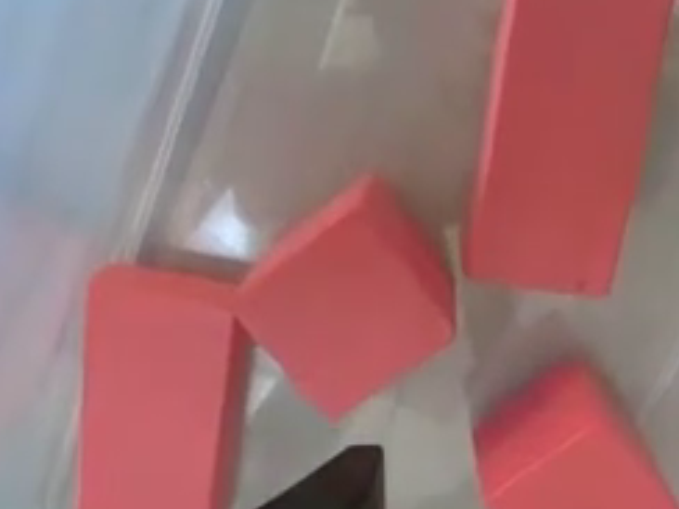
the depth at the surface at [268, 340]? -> 164 mm
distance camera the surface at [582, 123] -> 161 mm
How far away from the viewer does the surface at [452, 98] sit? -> 184 mm
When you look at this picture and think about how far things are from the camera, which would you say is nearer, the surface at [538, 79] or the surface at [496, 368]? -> The surface at [538, 79]
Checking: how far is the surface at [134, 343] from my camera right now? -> 182 mm
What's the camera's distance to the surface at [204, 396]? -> 184 mm
